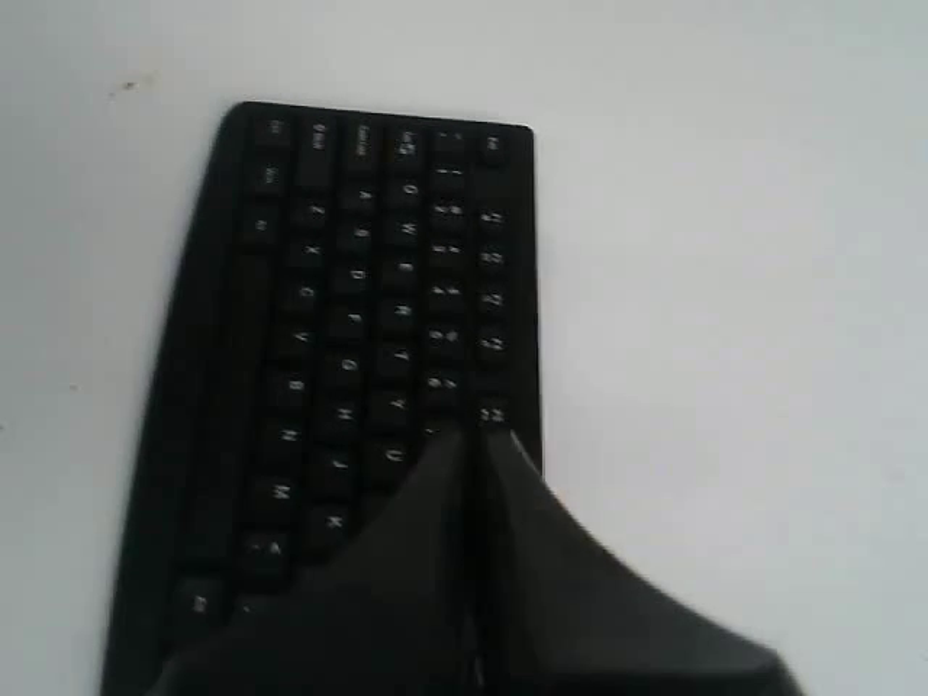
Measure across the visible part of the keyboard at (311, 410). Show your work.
Real size ≈ 14.5 cm
Endpoints: (151, 389), (539, 440)
Size in pixels = √((539 - 151)² + (440 - 389)²) = 391 px
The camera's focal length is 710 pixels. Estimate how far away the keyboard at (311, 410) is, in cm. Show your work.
Distance from the camera = focal length × real size / size in pixels = 710 × 14.5 / 391 = 26.3 cm
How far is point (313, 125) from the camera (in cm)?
31.2
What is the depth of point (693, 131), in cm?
36.0
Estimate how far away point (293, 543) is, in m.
0.241
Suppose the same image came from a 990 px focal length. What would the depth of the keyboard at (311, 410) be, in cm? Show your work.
Distance from the camera = focal length × real size / size in pixels = 990 × 14.5 / 391 = 36.7 cm
